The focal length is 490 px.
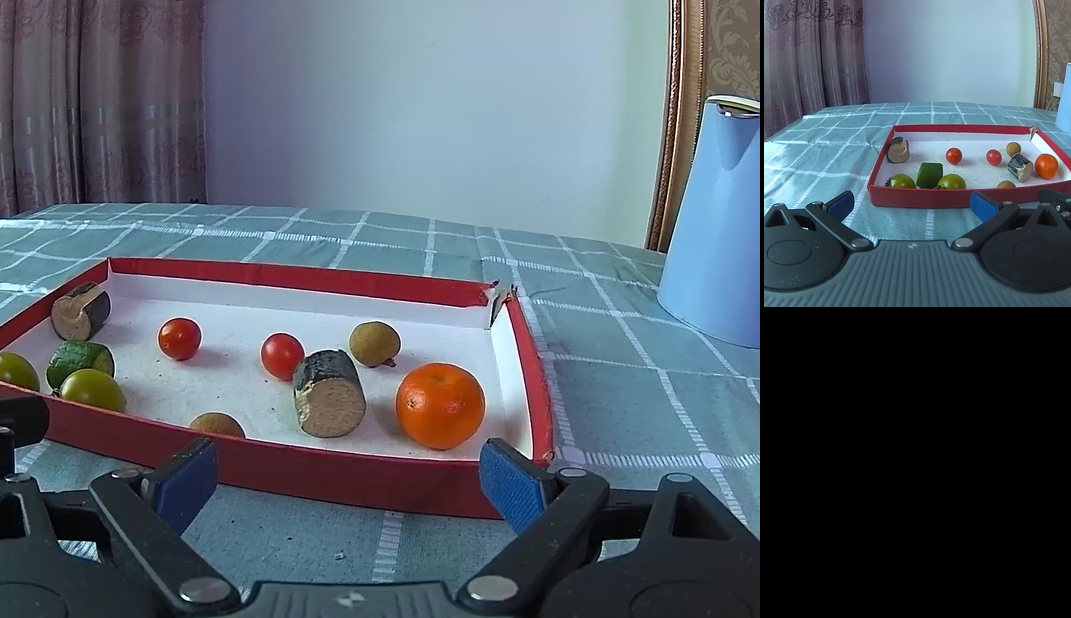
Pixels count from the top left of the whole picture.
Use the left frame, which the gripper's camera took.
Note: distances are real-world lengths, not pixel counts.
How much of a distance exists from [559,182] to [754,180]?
28.68 inches

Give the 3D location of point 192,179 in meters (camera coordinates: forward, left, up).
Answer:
(1.373, 0.564, 0.399)

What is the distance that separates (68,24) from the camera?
81.2 centimetres

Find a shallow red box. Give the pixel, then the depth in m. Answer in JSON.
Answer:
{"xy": [329, 472], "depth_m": 0.184}

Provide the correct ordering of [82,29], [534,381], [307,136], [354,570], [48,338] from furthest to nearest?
[307,136], [82,29], [48,338], [534,381], [354,570]

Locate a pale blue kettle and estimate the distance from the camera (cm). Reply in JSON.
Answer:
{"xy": [732, 226], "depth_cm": 36.8}

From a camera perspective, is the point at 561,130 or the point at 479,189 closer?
the point at 561,130

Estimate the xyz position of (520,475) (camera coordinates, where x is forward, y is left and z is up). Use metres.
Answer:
(0.100, -0.031, -0.036)

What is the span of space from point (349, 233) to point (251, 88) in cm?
90.0

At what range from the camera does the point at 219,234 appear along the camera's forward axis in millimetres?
545

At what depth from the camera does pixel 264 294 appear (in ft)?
1.184

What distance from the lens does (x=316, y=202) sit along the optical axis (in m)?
1.292

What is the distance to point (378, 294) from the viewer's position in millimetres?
356

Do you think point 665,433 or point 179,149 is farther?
point 179,149

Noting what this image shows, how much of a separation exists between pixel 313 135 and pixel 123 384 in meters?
1.095

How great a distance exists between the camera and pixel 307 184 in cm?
128.3

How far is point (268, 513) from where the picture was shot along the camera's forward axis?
7.33 inches

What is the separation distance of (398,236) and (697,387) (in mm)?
384

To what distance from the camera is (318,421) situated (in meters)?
0.233
